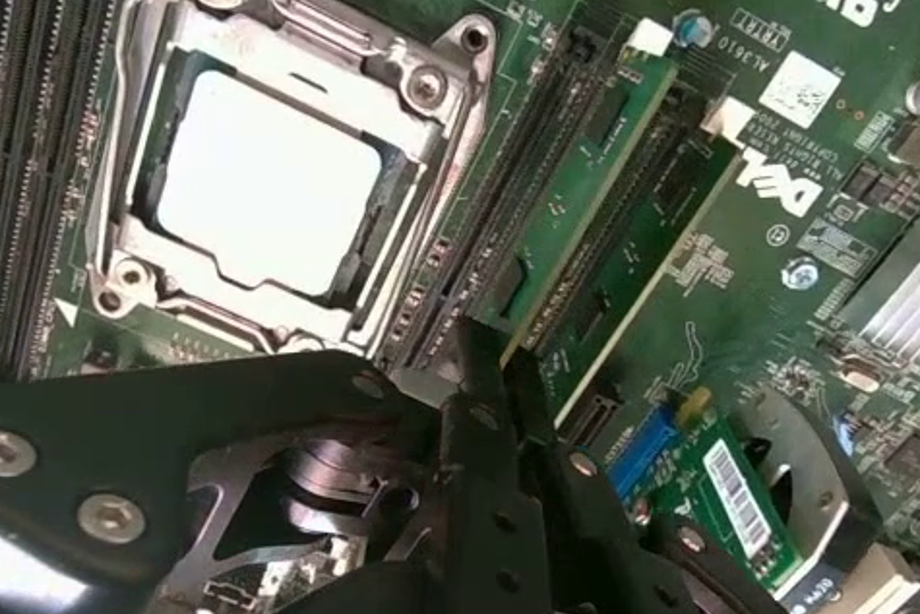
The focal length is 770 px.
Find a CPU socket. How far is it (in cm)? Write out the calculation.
Location: (293, 142)
Endpoints: (114, 120), (447, 201)
Span in pixels = √((447 − 114)² + (201 − 120)²) = 343 px
Actual span ≈ 7.6 cm
Distance = focal length × actual span ÷ span in pixels = 770 × 7.6 ÷ 343 = 17.1 cm
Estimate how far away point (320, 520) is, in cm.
11.1
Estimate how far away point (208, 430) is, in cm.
9.1
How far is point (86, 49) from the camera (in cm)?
16.4
